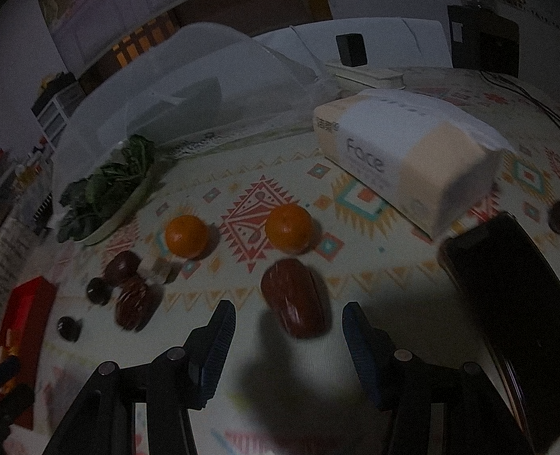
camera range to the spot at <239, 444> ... 10 cm
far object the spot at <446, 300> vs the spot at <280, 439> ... The spot at <446, 300>
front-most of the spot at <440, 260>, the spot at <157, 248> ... The spot at <440, 260>
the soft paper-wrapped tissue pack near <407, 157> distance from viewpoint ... 13 cm
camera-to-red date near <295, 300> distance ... 12 cm
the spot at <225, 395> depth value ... 12 cm
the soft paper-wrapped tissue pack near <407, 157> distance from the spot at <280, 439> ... 17 cm
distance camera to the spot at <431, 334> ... 11 cm
